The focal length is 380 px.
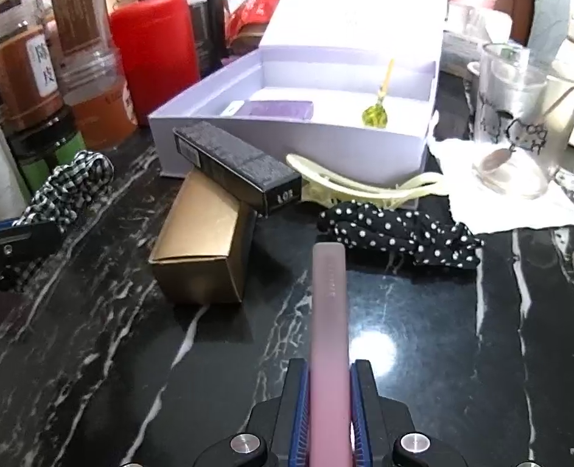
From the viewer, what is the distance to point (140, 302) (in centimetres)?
21.7

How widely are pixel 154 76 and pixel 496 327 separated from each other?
415mm

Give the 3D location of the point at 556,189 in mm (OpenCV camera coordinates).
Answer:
(230, -45, 262)

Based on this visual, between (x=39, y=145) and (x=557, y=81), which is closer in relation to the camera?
(x=557, y=81)

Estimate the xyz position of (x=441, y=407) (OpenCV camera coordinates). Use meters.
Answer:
(0.069, 0.079, 0.147)

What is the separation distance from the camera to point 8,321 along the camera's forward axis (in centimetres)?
21.5

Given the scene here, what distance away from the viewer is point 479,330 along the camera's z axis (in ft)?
0.57

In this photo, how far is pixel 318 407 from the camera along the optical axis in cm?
9.6

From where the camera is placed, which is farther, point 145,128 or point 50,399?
point 145,128

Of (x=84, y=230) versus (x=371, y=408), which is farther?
(x=84, y=230)

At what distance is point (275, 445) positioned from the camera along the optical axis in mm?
72

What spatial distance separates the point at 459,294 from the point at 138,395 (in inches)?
7.24

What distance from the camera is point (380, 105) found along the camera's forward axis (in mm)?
323

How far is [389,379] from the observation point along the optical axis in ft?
0.53

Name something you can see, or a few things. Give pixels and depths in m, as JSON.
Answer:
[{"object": "polka-dot scrunchie", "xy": [397, 234], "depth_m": 0.207}, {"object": "gold carton", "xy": [204, 249], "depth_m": 0.186}, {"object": "black carton", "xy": [239, 167], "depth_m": 0.210}, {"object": "open lilac box", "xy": [277, 123], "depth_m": 0.253}, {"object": "worktop", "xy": [551, 341], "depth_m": 0.161}, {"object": "pink stick", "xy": [327, 341], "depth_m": 0.117}]

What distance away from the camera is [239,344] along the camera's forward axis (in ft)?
0.61

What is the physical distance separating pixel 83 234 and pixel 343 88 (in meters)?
0.33

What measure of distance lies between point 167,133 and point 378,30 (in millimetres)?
280
